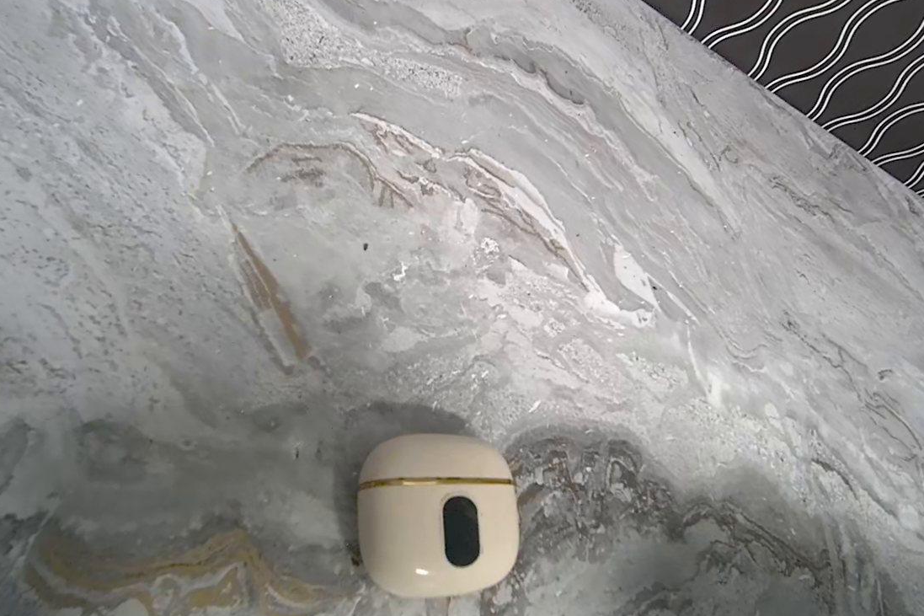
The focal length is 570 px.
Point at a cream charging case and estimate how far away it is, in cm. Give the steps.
Location: (437, 503)
Opposite edges: (358, 519), (516, 510)
Span in pixels = sqrt((516 - 358)^2 + (519 - 510)^2) = 158 px
Real span: about 5.1 cm
Distance = focal length * real span / span in pixels = 570 * 5.1 / 158 = 18.4 cm
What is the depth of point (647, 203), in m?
0.316
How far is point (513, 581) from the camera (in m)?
0.199
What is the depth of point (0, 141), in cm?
16.6
